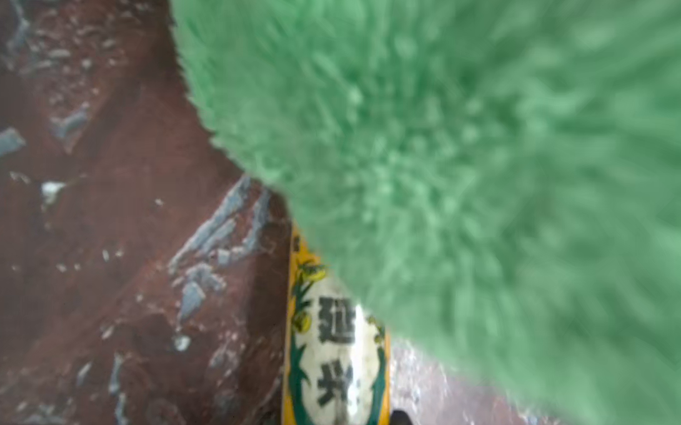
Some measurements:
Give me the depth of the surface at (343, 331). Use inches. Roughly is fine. 3in
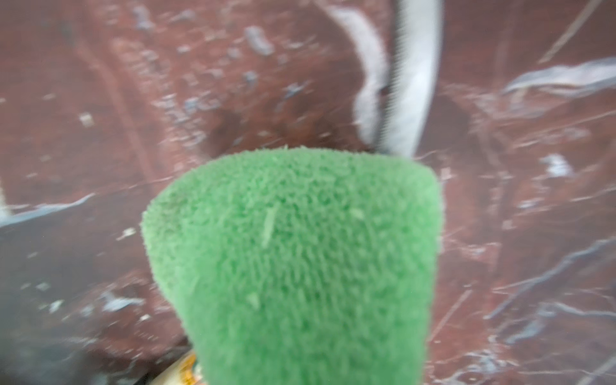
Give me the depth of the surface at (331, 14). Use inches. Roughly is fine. 3in
